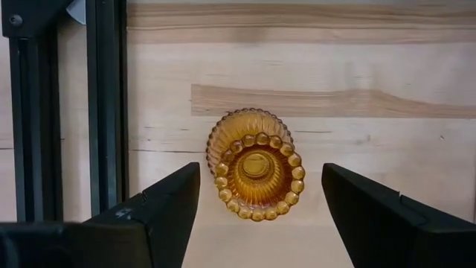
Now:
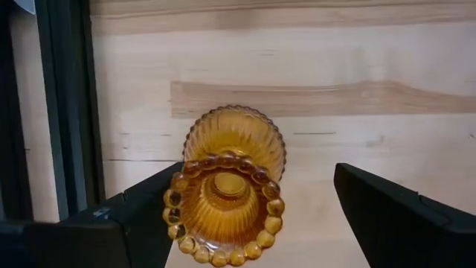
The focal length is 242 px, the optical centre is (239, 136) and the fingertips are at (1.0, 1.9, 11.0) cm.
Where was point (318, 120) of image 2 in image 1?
[315, 121]
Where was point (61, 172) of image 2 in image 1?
[95, 160]
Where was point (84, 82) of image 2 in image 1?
[119, 82]
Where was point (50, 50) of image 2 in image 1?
[94, 54]
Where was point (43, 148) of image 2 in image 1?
[77, 138]
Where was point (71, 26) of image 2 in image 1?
[113, 35]
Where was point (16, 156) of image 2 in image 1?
[53, 145]
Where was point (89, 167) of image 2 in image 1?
[119, 155]
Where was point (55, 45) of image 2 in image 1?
[99, 50]
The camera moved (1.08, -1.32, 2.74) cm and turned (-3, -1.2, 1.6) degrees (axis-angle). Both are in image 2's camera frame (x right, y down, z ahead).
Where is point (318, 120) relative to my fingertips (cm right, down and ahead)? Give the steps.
Same point in image 1: (315, 121)
Lens distortion: small
Without the rotation = (315, 121) rotated by (3, 1.2, -1.6) degrees = (320, 106)
Disparity in y = 106 - 120 = -14 px
Pixels from centre = 106 - 136 = -30 px
Depth = (focal length · move down - pixels from centre · move ahead) / disparity = (242 · (-1.32) - (-30) · 2.74) / (-14) = (-319.44 - (-82.2)) / (-14) = -237.24 / (-14) = 16.9 cm
Right of the camera = (x - centre x) · depth / focal length = (318 - 239) · 16.9 / 242 = 5.5 cm
Down from the camera = (y - centre y) · depth / focal length = (120 - 136) · 16.9 / 242 = -1.1 cm
Offset = (right, down, depth) - fingertips = (5.5, -1.1, 16.9) - (1.0, 1.9, 11.0) = (4.5, -3.0, 5.9) cm
Between the fingers? no
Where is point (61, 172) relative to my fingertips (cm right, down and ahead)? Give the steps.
Same point in image 1: (95, 160)
Lens distortion: small
Without the rotation = (95, 160) rotated by (3, 1.2, -1.6) degrees = (103, 151)
Disparity in x = 103 - 61 = 42 px
Pixels from centre = 103 - 239 = -136 px
Depth = (focal length · move right - pixels from centre · move ahead) / disparity = (242 · 1.08 - (-136) · 2.74) / 42 = (261.36 - (-372.64)) / 42 = 634 / 42 = 15.1 cm
Right of the camera ≈ -11.3 cm
Down from the camera ≈ 2.3 cm
Offset = (right, down, depth) - fingertips = (-11.3, 2.3, 15.1) - (1.0, 1.9, 11.0) = (-12.3, 0.4, 4.1) cm
Between the fingers? no
